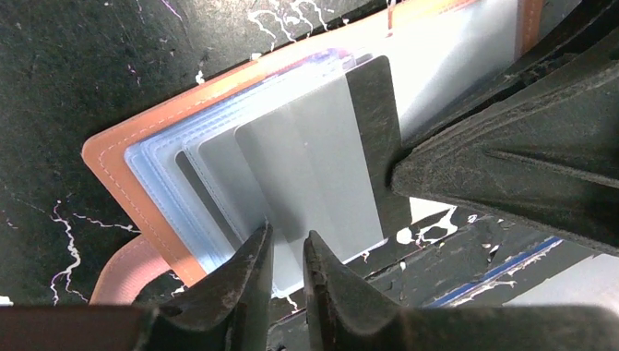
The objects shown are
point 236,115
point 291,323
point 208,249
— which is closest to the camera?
point 236,115

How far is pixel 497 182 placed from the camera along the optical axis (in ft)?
0.466

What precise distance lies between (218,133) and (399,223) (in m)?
0.096

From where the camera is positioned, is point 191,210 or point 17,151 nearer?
point 17,151

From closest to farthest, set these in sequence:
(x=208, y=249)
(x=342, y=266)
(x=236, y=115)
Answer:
(x=342, y=266) → (x=236, y=115) → (x=208, y=249)

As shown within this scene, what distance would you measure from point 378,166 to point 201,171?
0.067m

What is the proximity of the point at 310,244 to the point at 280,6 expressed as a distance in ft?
0.231

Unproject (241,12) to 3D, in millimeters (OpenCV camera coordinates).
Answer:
(-19, -46, 111)

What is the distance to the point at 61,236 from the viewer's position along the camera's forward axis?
0.413 ft

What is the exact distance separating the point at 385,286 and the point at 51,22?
20.5cm

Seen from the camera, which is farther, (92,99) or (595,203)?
(595,203)

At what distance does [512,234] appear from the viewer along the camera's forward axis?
263 mm

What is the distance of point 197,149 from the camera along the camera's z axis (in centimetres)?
12.3

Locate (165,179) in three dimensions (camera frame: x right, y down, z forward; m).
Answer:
(-0.046, 0.001, 0.126)

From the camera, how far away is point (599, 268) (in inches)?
14.68

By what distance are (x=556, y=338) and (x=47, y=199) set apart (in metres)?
0.131

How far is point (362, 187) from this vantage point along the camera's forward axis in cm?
15.7

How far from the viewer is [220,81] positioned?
117 mm

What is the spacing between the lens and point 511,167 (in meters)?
0.137

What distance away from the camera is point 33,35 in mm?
93

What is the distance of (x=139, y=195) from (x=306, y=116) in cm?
6.0

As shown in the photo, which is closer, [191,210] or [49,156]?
[49,156]

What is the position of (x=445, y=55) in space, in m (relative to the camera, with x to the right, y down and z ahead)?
(0.047, -0.042, 0.142)
